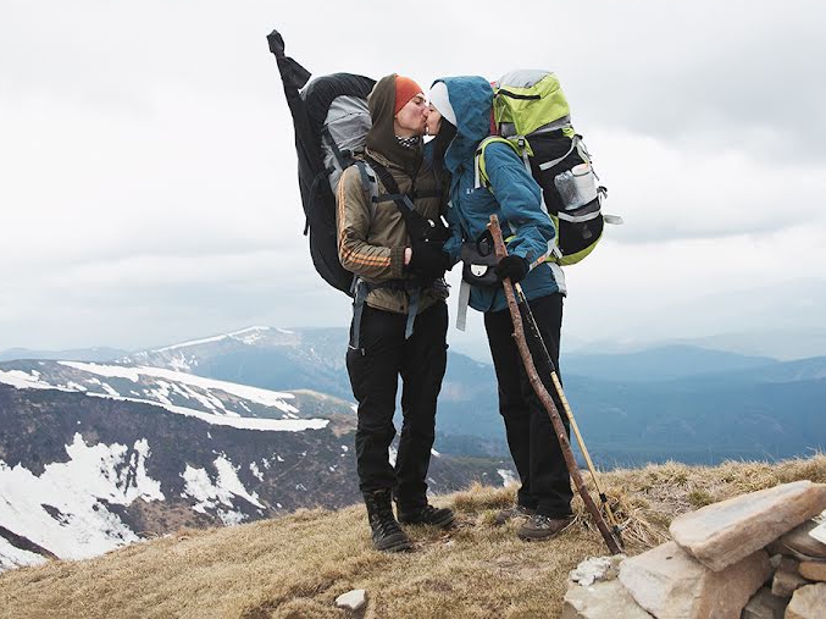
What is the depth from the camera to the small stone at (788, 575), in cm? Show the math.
Opposite edges: (786, 556), (786, 599)
True size across the line of sight ≈ 29.1 cm
Apparent size = 599 - 556 = 43 px
Focal length ≈ 610 px
Distance = focal length · true size / apparent size = 610 · 29.1 / 43 = 412.8 cm
